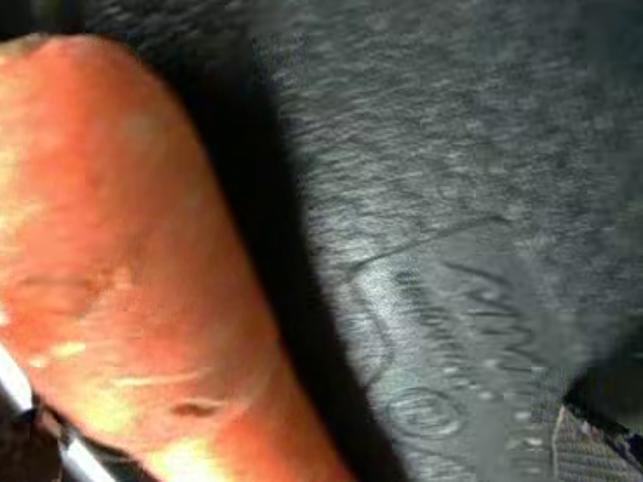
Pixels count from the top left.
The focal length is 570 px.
The camera depth at point x=415, y=70 is 2.7 in.
Along the camera's viewing axis, point x=459, y=91 is 2.7 in out.
The camera is separated from the carrot near x=100, y=286 by 2.4 in.
As far as I can tell, point x=248, y=305 is 3.0 in from the camera.
The distance separating the carrot near x=100, y=286 and point x=384, y=136 is roughly 1.6 in.
As far as I can tell, point x=619, y=42 is 2.5 in from the camera.
